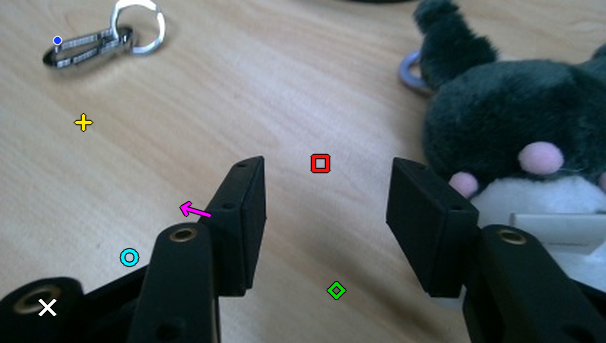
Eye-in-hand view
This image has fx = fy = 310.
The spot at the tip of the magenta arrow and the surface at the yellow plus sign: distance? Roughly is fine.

about 72 mm

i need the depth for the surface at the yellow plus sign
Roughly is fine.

about 156 mm

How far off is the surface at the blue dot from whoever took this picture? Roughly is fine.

about 175 mm

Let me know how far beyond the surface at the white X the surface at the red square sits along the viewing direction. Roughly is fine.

about 95 mm

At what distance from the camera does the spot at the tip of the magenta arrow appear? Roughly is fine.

about 140 mm

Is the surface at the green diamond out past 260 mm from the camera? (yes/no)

no

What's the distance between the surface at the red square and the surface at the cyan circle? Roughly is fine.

about 94 mm

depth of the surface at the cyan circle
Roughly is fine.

about 133 mm

